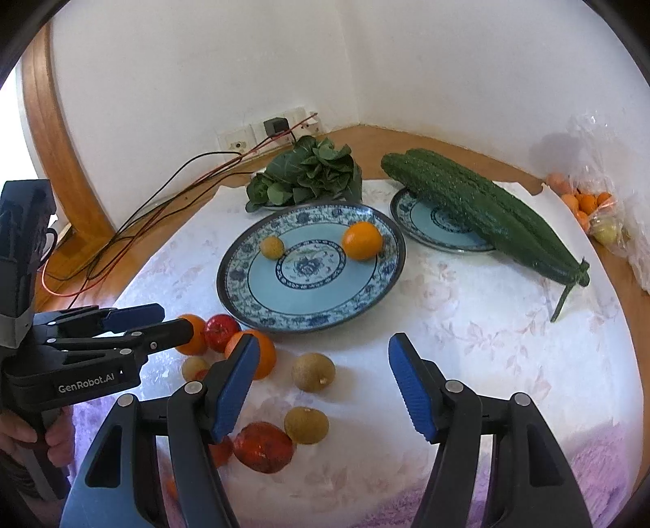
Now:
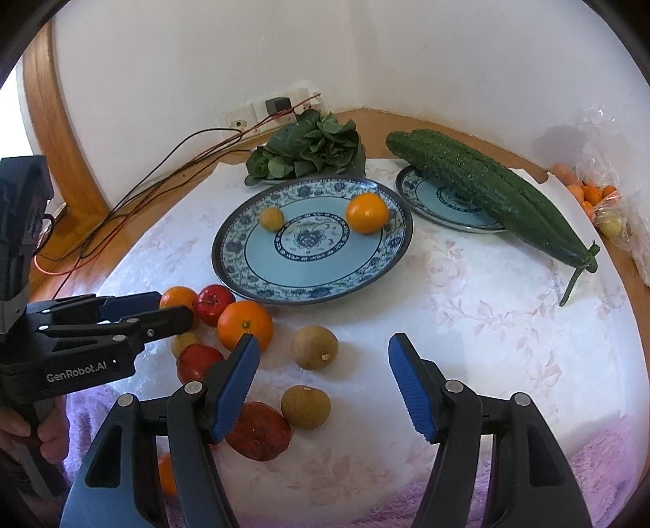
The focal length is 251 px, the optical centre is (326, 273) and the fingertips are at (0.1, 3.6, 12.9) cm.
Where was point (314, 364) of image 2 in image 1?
[313, 387]
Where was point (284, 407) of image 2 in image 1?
[286, 427]
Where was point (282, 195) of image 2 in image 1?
[282, 222]
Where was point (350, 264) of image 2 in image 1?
[347, 292]
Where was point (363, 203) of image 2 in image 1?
[358, 231]
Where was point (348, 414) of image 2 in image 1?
[345, 431]
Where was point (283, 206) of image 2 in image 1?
[283, 233]
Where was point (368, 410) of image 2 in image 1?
[363, 427]
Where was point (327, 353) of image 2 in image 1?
[324, 378]
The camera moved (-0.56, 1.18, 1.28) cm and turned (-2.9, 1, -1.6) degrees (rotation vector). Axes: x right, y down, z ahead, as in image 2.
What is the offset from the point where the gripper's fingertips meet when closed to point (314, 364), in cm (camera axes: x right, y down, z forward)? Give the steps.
Match in image 1: (313, 387)
Lens distortion: small
Corrected for the turn = (313, 387) rotated by (2.9, -1, 1.6) degrees = (306, 372)
Disparity in x = 306 - 314 = -8 px, too small to triangulate
Depth by eye ~ 13.0 cm
Right of the camera ~ -0.6 cm
Down from the camera ~ 5.0 cm
Offset = (right, down, depth) - fingertips = (-0.6, 5.0, 13.0) - (0.1, 3.6, 12.9) = (-0.7, 1.4, 0.1) cm
If I closed now, would that point be between the fingertips? maybe
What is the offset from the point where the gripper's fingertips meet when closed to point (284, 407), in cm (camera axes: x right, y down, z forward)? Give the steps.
Match in image 1: (286, 427)
Lens distortion: too large to triangulate
Depth by eye ~ 11.1 cm
Right of the camera ~ -2.1 cm
Down from the camera ~ 6.8 cm
Offset = (right, down, depth) - fingertips = (-2.1, 6.8, 11.1) - (0.1, 3.6, 12.9) = (-2.2, 3.2, -1.8) cm
If I closed now, would that point be between the fingertips? no
